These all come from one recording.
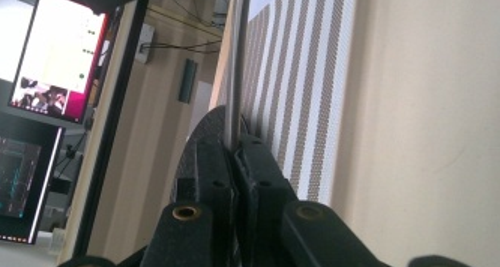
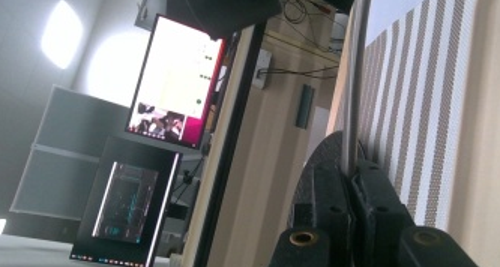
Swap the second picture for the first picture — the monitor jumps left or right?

left

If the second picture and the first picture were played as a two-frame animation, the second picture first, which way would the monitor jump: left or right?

left

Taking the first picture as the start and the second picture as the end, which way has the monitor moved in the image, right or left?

right

